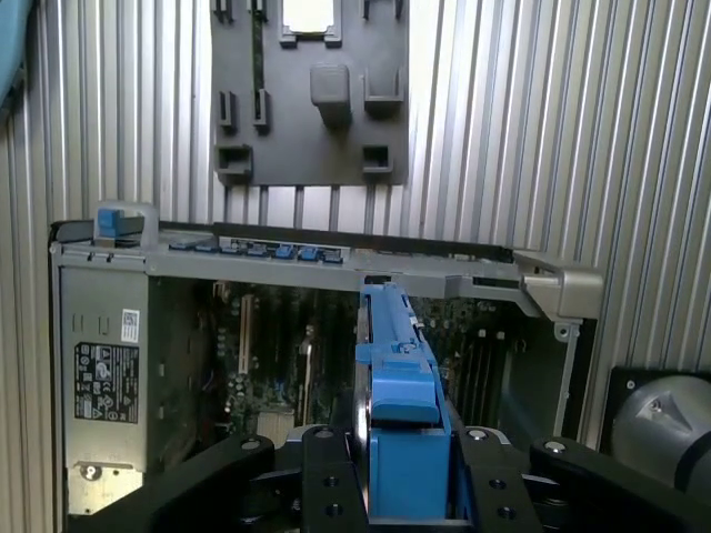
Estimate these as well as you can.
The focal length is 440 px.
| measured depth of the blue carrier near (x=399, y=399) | 11.8 cm |
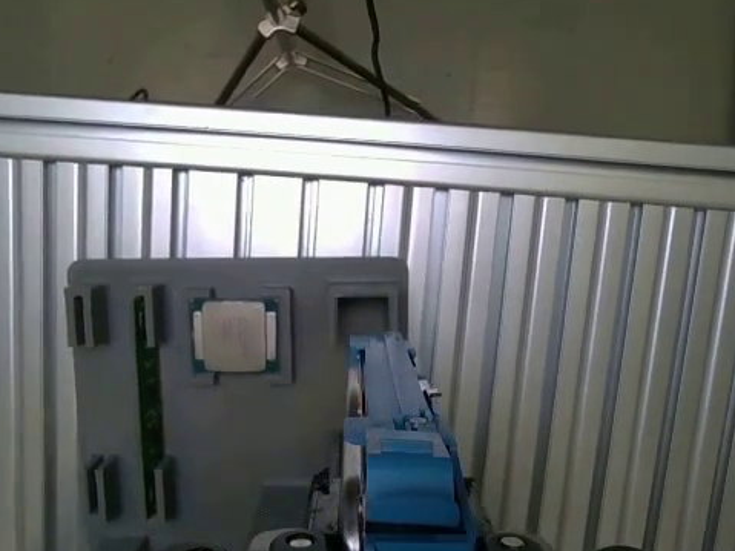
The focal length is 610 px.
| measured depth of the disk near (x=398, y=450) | 12.8 cm |
